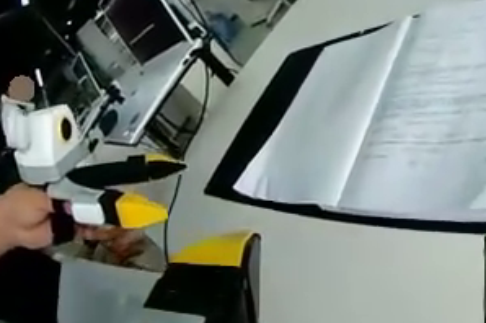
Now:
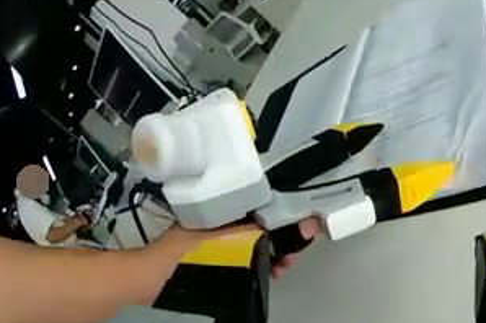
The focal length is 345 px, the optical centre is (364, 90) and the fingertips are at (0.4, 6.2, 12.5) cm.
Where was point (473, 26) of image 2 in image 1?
out of view
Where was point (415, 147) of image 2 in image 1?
[453, 163]
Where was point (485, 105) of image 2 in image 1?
out of view
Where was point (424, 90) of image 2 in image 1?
[471, 106]
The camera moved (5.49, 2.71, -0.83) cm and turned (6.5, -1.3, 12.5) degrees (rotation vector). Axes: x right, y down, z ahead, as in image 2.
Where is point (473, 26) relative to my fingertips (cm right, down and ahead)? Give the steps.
In image 1: out of view, so can't triangulate
Depth by eye: about 32.9 cm
Right of the camera: about 10.9 cm
Down from the camera: about -6.4 cm
Offset = (right, down, depth) - fingertips = (10.9, -6.4, 32.9) - (0.4, 6.2, 12.5) = (10.5, -12.6, 20.4) cm
Between the fingers? no
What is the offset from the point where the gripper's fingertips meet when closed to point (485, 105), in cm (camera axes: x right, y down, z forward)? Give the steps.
In image 1: out of view, so can't triangulate
Depth by eye: about 24.7 cm
Right of the camera: about 9.0 cm
Down from the camera: about 1.1 cm
Offset = (right, down, depth) - fingertips = (9.0, 1.1, 24.7) - (0.4, 6.2, 12.5) = (8.6, -5.1, 12.2) cm
Between the fingers? no
